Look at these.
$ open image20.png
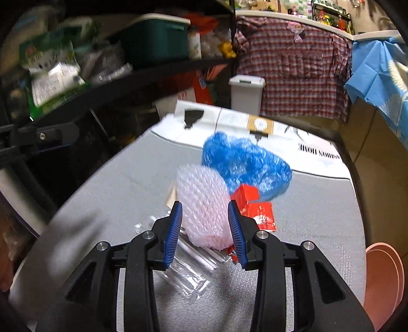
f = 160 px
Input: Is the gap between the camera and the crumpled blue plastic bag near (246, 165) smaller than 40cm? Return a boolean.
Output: true
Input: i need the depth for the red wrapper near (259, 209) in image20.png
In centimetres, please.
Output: 14.1cm
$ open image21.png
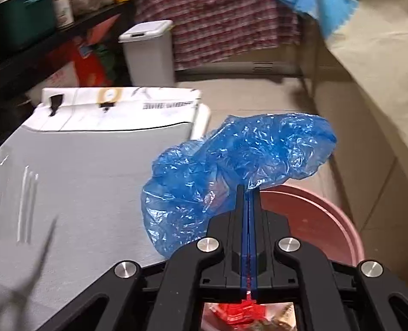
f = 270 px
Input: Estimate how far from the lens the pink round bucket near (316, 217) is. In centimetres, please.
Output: 37.2cm
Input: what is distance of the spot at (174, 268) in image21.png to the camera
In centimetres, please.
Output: 7.5cm
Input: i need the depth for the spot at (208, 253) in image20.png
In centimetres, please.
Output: 15.1cm
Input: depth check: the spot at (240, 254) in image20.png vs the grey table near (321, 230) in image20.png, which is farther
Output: the grey table near (321, 230) in image20.png
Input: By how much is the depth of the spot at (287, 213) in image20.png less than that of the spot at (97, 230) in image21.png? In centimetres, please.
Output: 13.7cm
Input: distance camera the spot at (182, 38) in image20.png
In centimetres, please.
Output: 41.5cm
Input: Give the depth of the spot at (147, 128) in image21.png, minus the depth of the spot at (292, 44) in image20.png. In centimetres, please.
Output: -15.5cm
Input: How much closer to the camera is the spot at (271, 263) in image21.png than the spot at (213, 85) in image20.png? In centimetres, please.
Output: 83.2cm
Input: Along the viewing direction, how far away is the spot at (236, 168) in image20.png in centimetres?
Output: 22.5cm
